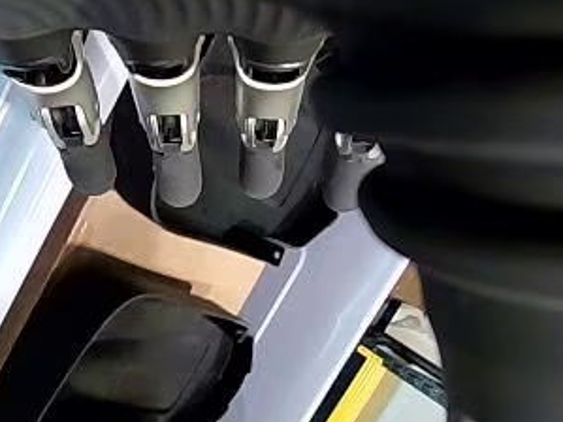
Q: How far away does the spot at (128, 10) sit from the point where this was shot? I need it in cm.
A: 8.9 centimetres
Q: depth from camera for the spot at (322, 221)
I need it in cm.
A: 46.5 centimetres
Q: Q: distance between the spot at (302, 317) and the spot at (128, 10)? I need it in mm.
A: 442 millimetres
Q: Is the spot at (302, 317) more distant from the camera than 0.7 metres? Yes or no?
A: no
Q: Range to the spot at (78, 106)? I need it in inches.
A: 5.2 inches
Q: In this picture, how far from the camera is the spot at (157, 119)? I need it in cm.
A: 14.8 centimetres
